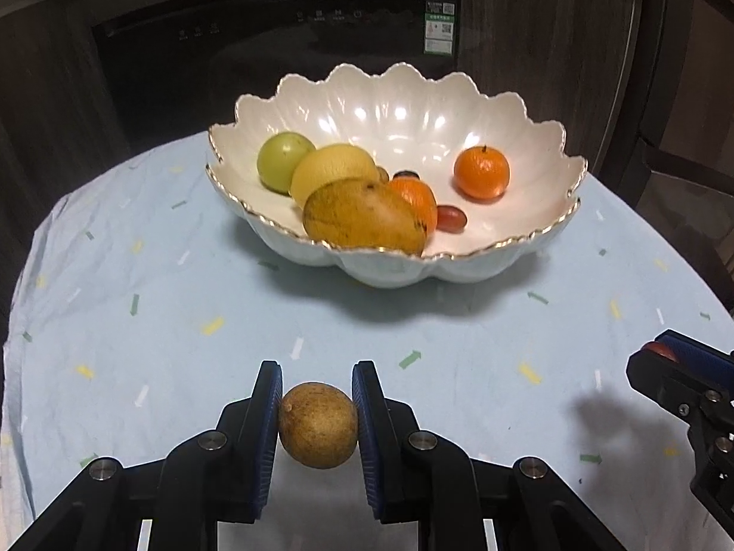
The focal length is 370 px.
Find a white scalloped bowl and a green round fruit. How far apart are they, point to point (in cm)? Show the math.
White scalloped bowl: pixel (411, 122), depth ≈ 34.0 cm
Green round fruit: pixel (279, 157), depth ≈ 26.4 cm
Difference across the image ≈ 14.1 cm
Depth difference = 34.0 − 26.4 = 7.6 cm
Total distance = √(difference across the image² + depth difference²) = √(14.1² + 7.6²) = 16.0 cm
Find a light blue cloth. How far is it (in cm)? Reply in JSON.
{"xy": [517, 369], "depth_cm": 18.4}
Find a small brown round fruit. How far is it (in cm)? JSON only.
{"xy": [315, 415], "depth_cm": 9.9}
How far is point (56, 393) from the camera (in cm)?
18.6
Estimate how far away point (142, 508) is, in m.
0.06
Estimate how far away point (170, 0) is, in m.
0.41
